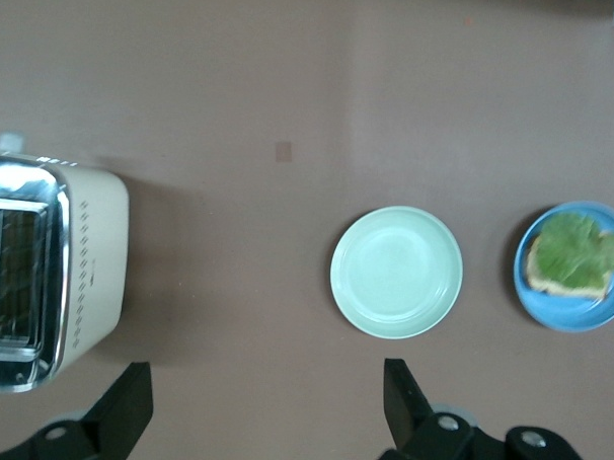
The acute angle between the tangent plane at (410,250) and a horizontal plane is 2 deg.
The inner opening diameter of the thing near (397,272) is 18 centimeters.
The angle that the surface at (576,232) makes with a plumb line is 73 deg.
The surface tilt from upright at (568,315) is 73 deg.
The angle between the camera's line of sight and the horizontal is 84 deg.
